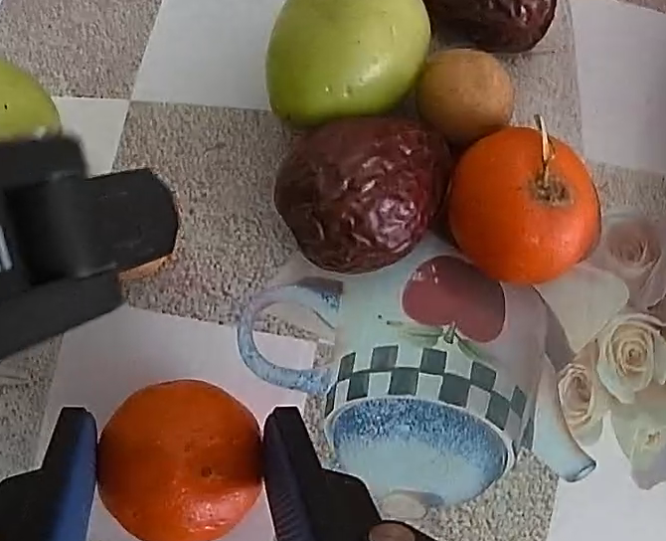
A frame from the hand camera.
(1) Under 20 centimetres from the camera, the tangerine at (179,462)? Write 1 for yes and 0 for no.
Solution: 1
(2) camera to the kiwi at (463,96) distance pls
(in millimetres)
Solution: 141 millimetres
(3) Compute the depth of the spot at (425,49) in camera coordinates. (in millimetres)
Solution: 145 millimetres
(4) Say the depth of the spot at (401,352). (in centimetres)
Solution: 14.6 centimetres
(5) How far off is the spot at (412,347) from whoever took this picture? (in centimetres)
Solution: 14.7 centimetres
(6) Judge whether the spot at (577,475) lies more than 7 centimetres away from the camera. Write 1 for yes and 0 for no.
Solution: 1
